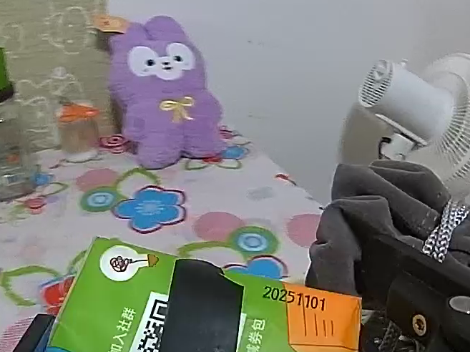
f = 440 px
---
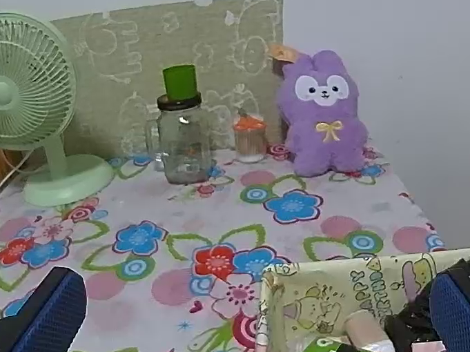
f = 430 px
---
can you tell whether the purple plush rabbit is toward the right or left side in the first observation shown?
left
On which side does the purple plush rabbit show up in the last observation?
right
